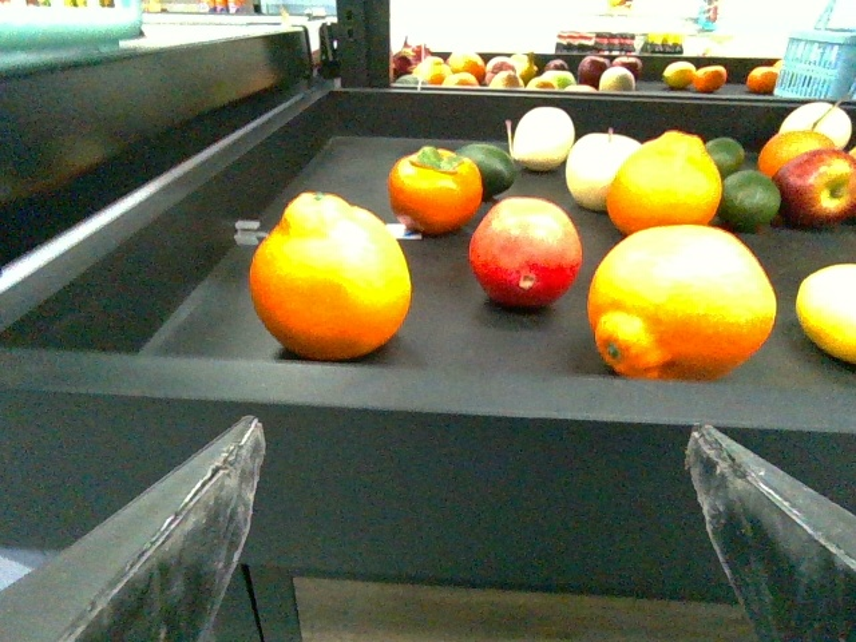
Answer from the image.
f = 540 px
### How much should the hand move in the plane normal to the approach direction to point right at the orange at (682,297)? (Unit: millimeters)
112 mm right, 44 mm down

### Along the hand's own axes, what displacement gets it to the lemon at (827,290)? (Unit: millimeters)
224 mm right, 66 mm down, 198 mm forward

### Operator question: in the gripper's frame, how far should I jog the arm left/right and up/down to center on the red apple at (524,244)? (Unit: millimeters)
54 mm right, 54 mm down

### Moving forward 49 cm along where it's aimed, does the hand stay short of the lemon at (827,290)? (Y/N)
N

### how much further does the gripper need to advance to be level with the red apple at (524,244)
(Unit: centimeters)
around 24.1 cm

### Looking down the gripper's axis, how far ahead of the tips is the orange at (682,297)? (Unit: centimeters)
around 14.6 cm

